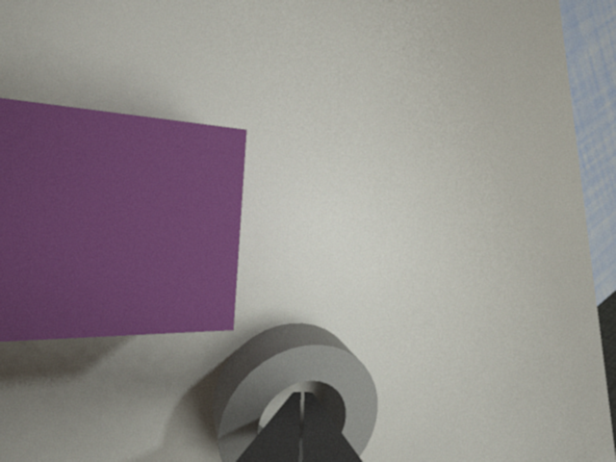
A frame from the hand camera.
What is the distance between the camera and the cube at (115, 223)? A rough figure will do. approximately 8 centimeters
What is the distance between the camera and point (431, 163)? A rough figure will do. approximately 15 centimeters
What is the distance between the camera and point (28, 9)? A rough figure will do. approximately 10 centimeters
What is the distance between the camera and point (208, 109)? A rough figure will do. approximately 12 centimeters
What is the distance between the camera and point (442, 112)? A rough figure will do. approximately 15 centimeters
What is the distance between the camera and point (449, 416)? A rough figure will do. approximately 18 centimeters
